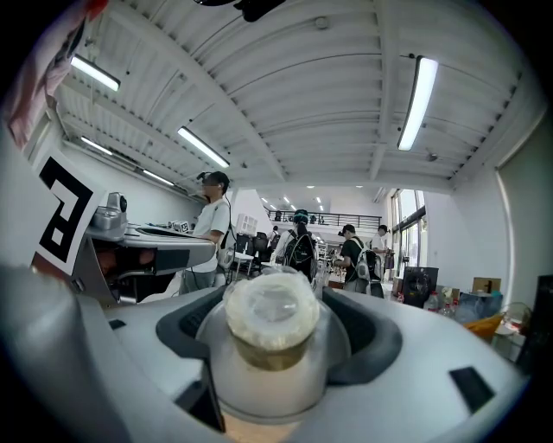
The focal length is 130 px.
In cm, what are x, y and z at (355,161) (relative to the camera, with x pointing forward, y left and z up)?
(200.5, -140.0, 110.2)

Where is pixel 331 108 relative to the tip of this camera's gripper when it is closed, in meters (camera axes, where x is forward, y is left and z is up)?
(1.115, -0.667, 1.446)

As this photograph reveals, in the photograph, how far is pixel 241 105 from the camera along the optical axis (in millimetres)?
1364

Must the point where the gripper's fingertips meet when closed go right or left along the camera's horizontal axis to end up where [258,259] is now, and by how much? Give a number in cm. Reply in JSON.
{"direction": "left", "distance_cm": 44.1}

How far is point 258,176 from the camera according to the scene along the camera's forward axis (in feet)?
10.66

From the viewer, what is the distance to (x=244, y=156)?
2.52 m

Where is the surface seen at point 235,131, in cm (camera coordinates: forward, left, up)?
(184.9, 68.7, 152.1)

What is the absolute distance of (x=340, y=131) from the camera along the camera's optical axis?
151.6 centimetres

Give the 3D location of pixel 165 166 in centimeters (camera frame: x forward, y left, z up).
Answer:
(315.2, 346.9, 176.1)

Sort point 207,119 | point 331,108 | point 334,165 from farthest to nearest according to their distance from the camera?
point 334,165
point 207,119
point 331,108

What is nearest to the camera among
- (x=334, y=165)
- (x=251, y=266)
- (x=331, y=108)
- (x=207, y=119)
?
(x=331, y=108)

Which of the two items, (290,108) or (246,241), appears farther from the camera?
(246,241)

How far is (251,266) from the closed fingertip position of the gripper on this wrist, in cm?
322.4

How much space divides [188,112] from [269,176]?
6.933 feet

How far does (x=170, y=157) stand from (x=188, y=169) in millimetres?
618

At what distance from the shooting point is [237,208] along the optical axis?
3.58 meters

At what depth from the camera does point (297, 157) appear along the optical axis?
90.47 inches

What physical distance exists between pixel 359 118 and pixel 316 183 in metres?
1.50

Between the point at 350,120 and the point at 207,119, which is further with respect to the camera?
the point at 207,119

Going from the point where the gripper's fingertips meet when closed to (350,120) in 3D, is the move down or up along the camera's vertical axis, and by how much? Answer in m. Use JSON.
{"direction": "up", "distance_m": 1.375}

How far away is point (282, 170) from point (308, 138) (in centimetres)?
99.1

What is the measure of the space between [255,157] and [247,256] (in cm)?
215.4

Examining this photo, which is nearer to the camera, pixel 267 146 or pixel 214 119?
pixel 214 119

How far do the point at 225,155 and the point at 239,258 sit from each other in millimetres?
2216

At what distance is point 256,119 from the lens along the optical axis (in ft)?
5.25

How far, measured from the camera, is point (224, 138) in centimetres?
205.5

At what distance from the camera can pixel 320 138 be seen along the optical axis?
5.750 feet
